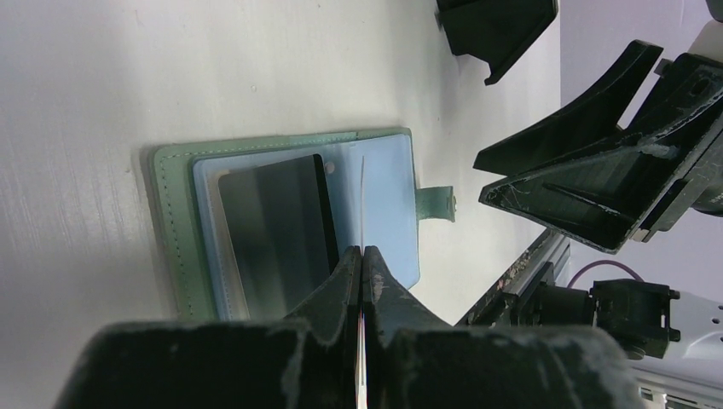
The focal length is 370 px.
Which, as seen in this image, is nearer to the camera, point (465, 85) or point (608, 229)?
point (608, 229)

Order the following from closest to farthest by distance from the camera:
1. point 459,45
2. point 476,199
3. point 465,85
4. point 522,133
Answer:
point 522,133 < point 459,45 < point 465,85 < point 476,199

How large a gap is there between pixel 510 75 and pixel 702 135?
0.266 meters

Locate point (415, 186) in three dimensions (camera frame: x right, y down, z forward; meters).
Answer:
(0.032, -0.013, 0.241)

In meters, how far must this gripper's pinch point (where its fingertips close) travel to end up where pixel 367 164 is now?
0.059

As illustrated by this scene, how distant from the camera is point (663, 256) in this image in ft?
2.142

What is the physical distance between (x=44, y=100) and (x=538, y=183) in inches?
8.53

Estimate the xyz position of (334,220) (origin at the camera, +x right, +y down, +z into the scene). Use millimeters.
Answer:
(-16, 7, 176)

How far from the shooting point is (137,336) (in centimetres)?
3.3

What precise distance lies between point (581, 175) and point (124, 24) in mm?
217

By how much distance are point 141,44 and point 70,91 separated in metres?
0.026

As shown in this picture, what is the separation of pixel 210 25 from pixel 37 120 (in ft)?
0.210

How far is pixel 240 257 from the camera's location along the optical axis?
0.453 feet

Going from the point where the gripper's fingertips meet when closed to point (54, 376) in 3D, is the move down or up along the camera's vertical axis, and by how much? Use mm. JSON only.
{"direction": "down", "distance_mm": 28}

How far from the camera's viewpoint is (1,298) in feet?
0.300

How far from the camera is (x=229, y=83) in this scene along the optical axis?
13.9 cm

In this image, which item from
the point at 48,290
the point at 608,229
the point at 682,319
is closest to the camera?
the point at 48,290

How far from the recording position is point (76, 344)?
0.104 m

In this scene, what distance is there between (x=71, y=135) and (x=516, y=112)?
431 millimetres

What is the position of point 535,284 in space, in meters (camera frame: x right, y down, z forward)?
(0.227, 0.106, 0.497)

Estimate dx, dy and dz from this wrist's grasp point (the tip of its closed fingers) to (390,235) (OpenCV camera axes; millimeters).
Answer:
(16, -1, 64)

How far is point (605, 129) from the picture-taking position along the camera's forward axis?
0.235m

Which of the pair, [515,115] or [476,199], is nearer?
[476,199]

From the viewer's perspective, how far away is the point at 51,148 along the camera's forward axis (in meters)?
0.098

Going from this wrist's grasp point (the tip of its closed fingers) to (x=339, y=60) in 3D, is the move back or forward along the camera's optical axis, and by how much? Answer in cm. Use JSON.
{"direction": "forward", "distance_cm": 3.9}

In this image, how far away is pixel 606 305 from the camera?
17.28 inches

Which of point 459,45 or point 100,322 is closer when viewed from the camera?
point 100,322
